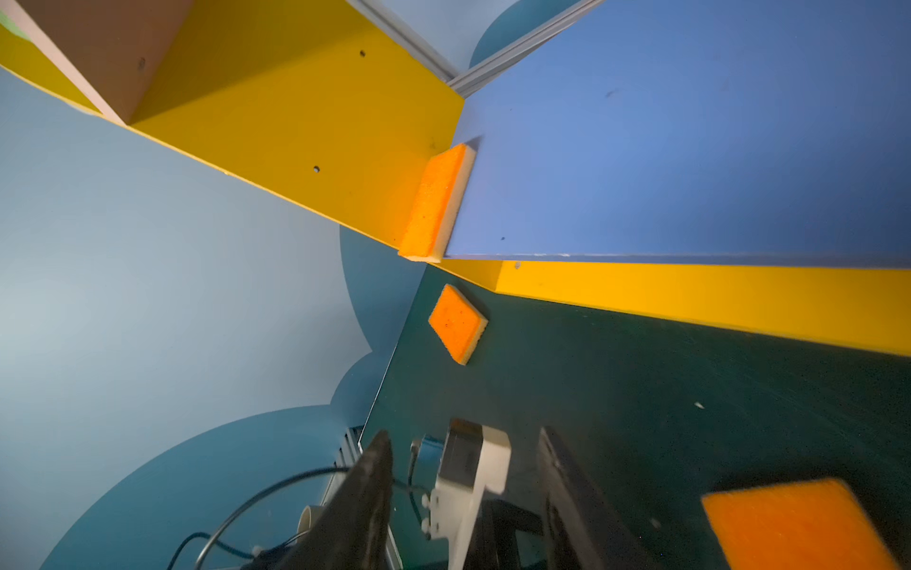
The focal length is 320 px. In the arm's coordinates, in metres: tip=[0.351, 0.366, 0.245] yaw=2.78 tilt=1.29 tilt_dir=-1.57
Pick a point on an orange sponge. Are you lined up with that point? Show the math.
Orange sponge: pixel (447, 171)
Going straight down, the gripper lands at: (724, 483)
Error right in the image ≈ -0.086 m
Error up in the image ≈ 0.255 m
Image right, in the arm's axes = (cos(yaw), sin(yaw)) = (cos(2.78), sin(2.78)) = (-0.935, 0.354)
Image up, in the arm's axes = (-sin(yaw), cos(yaw)) = (-0.354, -0.935)
Move = error right × image right + error up × image up = -0.086 × (-0.935, 0.354) + 0.255 × (-0.354, -0.935) = (-0.010, -0.269) m
New position = tip + move = (0.351, 0.366) + (-0.010, -0.269) = (0.341, 0.097) m
Distance to move = √((-0.010)² + (-0.269)²) = 0.269 m
Lined up (within 0.02 m)? 0.269 ≥ 0.02, so no
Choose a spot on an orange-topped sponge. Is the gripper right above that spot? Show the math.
Orange-topped sponge: pixel (457, 321)
Going straight down, the gripper lands at: (724, 483)
Error right in the image ≈ -0.251 m
Error up in the image ≈ 0.208 m
Image right, in the arm's axes = (cos(yaw), sin(yaw)) = (cos(2.78), sin(2.78)) = (-0.935, 0.354)
Image up, in the arm's axes = (-sin(yaw), cos(yaw)) = (-0.354, -0.935)
Move = error right × image right + error up × image up = -0.251 × (-0.935, 0.354) + 0.208 × (-0.354, -0.935) = (0.161, -0.283) m
New position = tip + move = (0.351, 0.366) + (0.161, -0.283) = (0.512, 0.083) m
Distance to move = √(0.161² + (-0.283)²) = 0.326 m
Lined up (within 0.02 m)? 0.326 ≥ 0.02, so no
